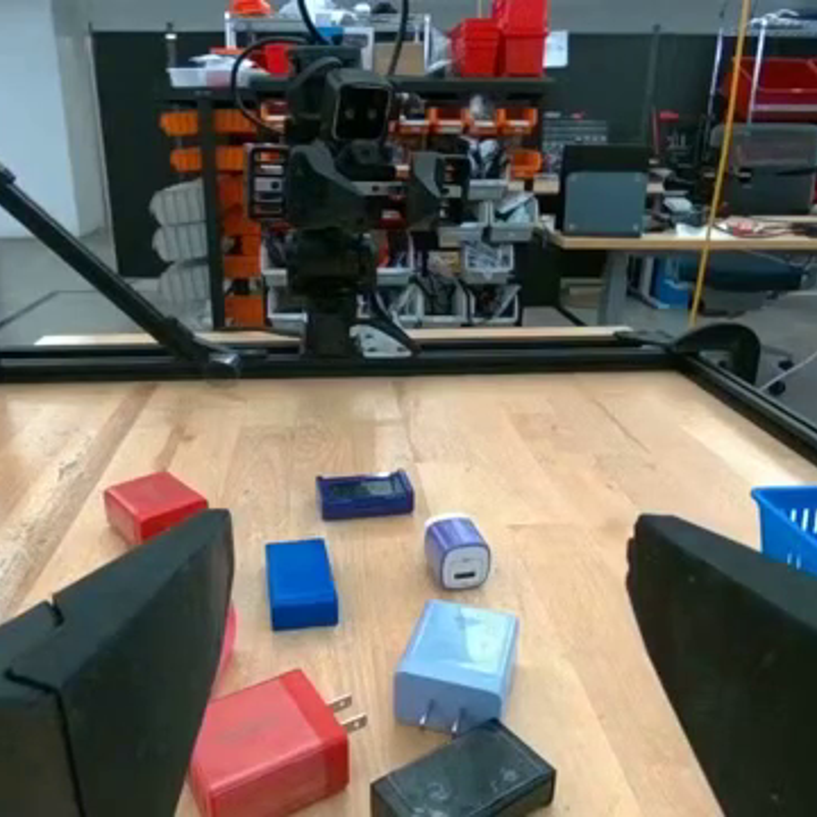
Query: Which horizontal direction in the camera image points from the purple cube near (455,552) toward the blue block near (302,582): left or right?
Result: left
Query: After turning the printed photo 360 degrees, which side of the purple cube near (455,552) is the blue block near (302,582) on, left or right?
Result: left
